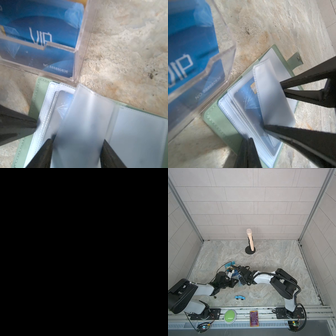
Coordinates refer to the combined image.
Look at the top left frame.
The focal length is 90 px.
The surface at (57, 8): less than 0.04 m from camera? No.
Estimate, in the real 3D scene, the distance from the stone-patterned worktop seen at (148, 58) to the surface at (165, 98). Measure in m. Approx. 0.045 m.
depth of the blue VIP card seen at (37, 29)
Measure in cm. Approx. 7.8 cm.
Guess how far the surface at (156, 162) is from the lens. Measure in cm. Approx. 9.8 cm.
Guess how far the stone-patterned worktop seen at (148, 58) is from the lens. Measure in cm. Approx. 11.8 cm.
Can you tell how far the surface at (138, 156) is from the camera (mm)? Approx. 96 mm.
